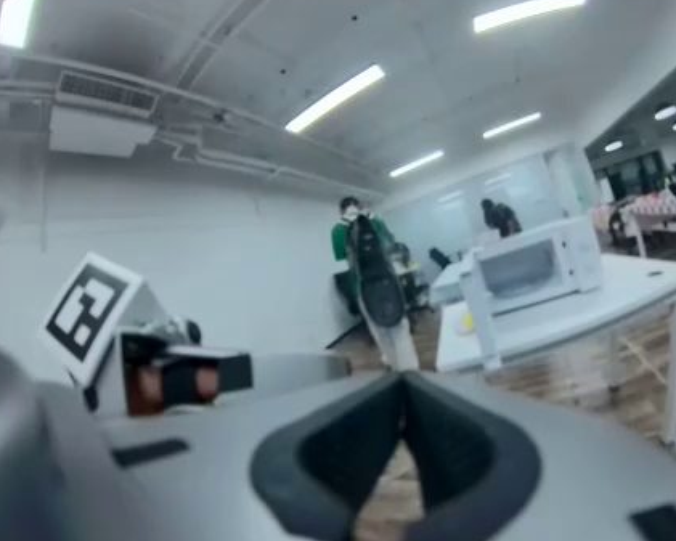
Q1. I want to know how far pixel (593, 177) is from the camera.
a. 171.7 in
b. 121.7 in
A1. b.

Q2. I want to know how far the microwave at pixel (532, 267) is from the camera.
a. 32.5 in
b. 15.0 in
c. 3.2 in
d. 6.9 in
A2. a.

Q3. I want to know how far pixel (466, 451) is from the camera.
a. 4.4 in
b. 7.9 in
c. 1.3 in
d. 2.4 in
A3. d.

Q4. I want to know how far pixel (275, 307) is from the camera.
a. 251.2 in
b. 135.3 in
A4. b.

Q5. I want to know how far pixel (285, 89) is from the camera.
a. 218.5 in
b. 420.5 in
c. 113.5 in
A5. c.

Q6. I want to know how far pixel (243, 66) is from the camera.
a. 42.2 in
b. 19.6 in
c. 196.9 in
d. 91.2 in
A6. d.

